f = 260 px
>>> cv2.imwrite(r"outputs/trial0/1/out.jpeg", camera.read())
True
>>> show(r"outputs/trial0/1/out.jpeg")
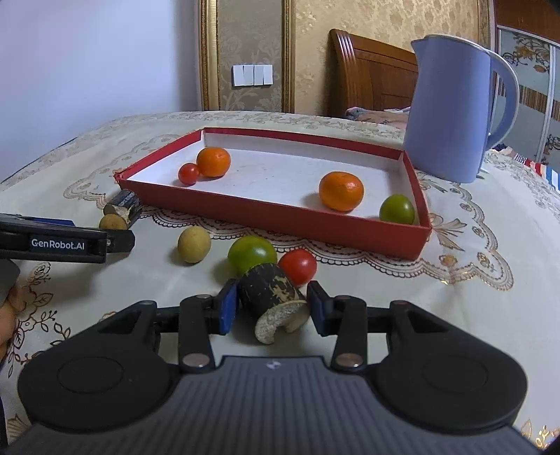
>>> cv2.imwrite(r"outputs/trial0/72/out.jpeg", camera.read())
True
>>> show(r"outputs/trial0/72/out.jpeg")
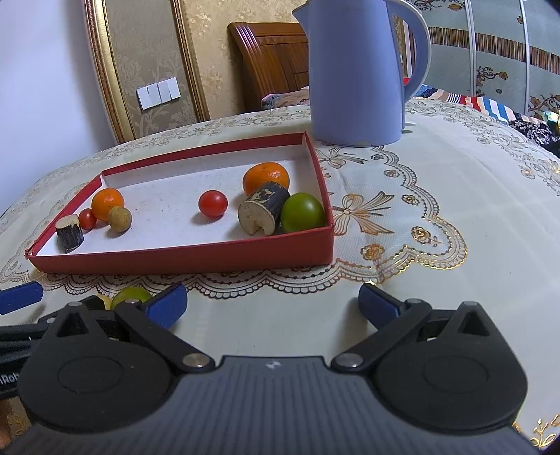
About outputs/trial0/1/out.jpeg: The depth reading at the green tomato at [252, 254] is 17.2 centimetres.
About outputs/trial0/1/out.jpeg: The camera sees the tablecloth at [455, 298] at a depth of 15.7 centimetres.
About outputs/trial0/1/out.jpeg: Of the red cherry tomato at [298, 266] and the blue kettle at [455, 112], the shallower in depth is the red cherry tomato.
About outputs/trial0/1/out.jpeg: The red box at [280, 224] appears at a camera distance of 22.0 centimetres.
